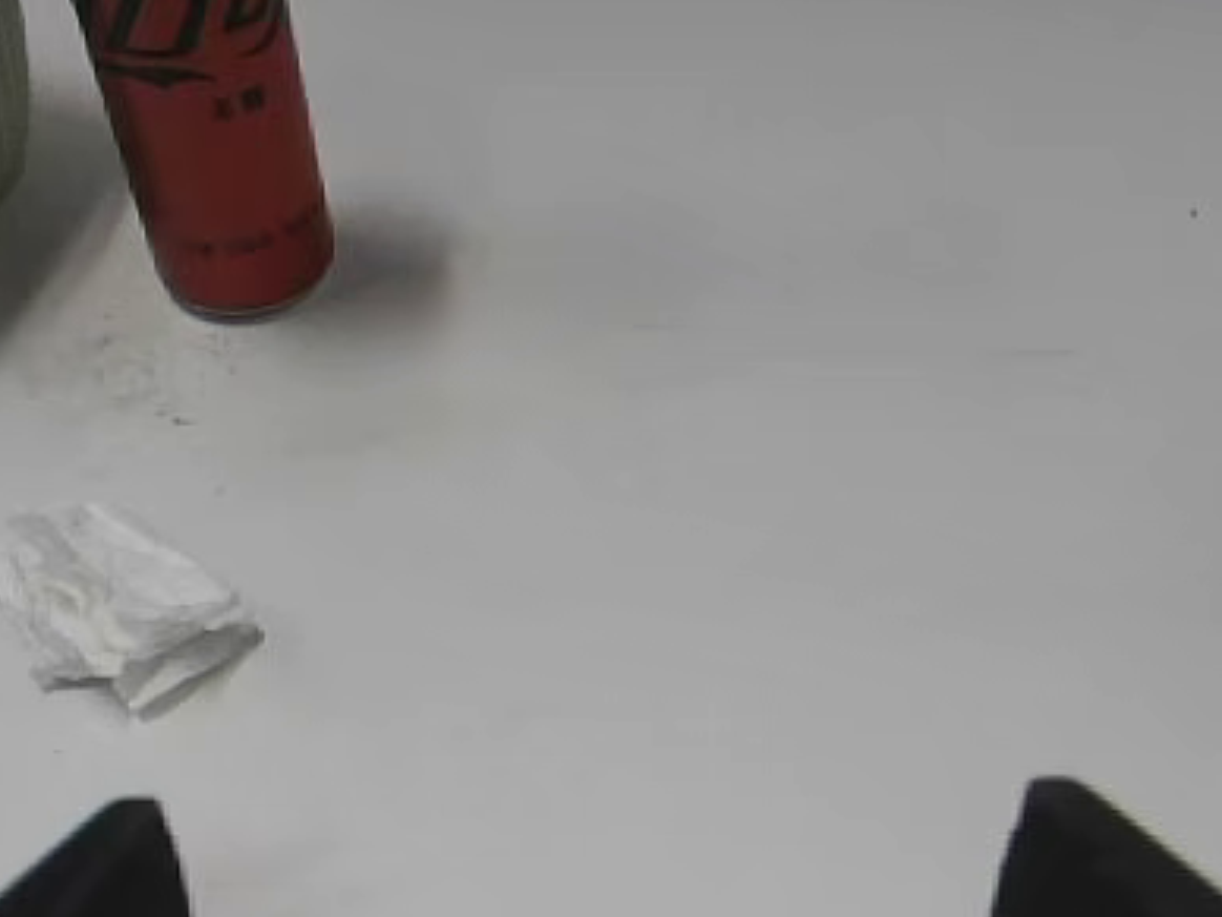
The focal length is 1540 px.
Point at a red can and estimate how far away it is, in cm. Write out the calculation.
Position in the image: (193, 92)
Endpoints: (110, 115), (302, 79)
Size in pixels = √((302 − 110)² + (115 − 79)²) = 195 px
Physical size ≈ 5.1 cm
Depth = focal length × physical size / size in pixels = 1540 × 5.1 / 195 = 40.3 cm
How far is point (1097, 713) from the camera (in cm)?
36.5
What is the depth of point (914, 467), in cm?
41.5
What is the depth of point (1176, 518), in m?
0.402
